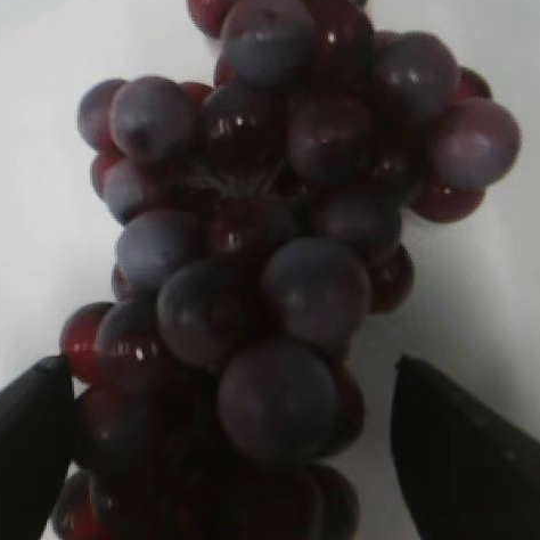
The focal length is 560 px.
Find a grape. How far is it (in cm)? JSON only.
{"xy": [301, 163], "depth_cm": 10.5}
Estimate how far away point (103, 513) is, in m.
0.10
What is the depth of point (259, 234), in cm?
9.8
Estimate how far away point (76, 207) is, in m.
0.15
